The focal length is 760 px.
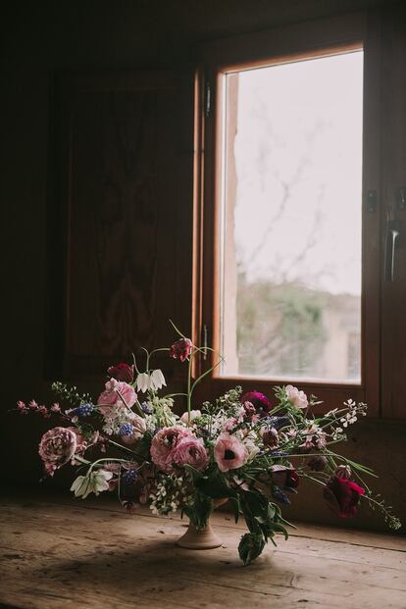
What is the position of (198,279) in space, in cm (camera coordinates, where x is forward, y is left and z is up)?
(278, 2, 9)

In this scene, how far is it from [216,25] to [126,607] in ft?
6.72

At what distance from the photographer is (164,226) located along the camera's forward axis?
9.29ft

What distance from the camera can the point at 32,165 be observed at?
311 centimetres

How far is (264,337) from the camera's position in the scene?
340cm

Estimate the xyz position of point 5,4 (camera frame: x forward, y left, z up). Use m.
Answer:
(3.22, 0.84, 1.27)

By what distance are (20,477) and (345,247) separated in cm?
157

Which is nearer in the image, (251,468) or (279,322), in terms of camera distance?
(251,468)

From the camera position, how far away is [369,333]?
2.44 m

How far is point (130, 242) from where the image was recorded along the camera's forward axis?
2.89 metres

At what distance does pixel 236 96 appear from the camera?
2896mm

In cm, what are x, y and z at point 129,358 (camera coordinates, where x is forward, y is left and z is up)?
(285, 27, -20)

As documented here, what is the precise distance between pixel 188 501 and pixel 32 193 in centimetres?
164

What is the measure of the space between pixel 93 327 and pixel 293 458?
0.92 meters

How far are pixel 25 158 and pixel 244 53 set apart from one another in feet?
3.32

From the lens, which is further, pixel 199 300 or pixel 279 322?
pixel 279 322

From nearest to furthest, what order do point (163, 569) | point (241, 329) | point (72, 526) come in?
point (163, 569), point (72, 526), point (241, 329)

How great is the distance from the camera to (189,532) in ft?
6.92

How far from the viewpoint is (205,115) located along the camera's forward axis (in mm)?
2787

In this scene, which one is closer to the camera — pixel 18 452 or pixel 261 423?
pixel 261 423

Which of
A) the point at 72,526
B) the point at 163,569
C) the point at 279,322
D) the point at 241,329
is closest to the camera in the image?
the point at 163,569

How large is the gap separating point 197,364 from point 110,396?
75 cm

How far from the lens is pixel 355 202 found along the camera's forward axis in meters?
2.77
